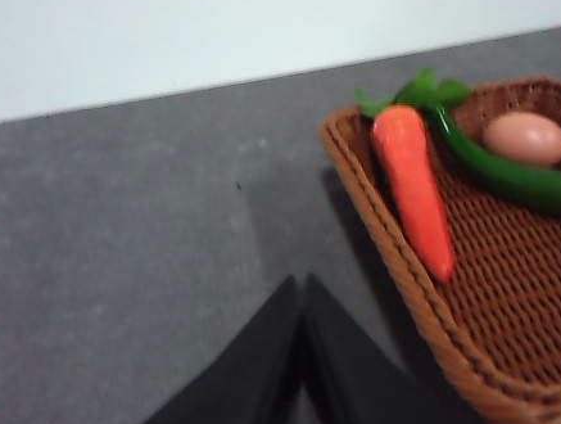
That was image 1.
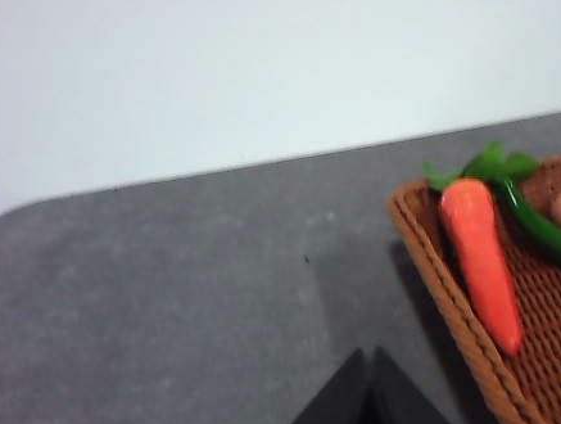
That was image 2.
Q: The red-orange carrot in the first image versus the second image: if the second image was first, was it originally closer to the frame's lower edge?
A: yes
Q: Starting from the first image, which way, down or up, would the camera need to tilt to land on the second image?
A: up
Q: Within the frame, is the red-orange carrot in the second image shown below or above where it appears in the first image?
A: below
